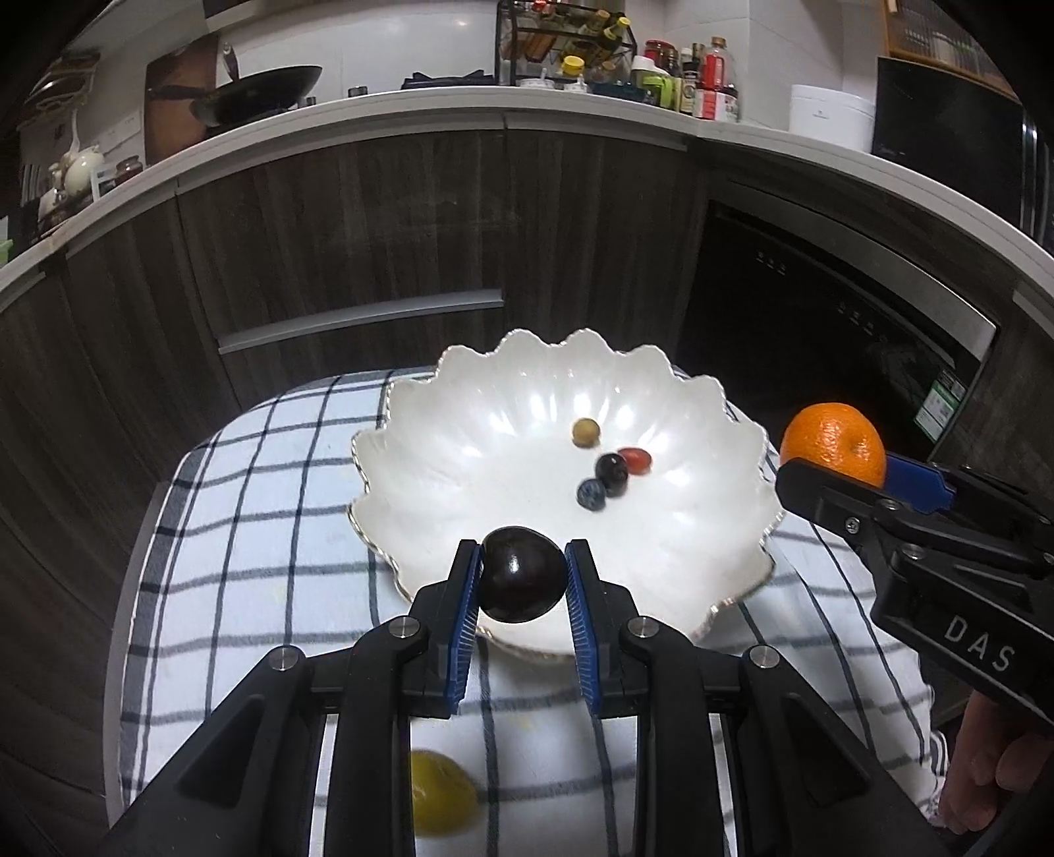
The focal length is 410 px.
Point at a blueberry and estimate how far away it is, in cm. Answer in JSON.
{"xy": [612, 471], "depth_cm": 28.7}
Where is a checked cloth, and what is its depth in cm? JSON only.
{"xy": [257, 560], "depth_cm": 24.3}
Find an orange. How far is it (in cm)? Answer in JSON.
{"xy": [832, 436], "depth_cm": 11.2}
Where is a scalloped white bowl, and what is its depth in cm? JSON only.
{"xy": [473, 450], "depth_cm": 32.7}
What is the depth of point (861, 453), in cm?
10.6
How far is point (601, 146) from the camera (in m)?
0.558
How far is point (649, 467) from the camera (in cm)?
31.1
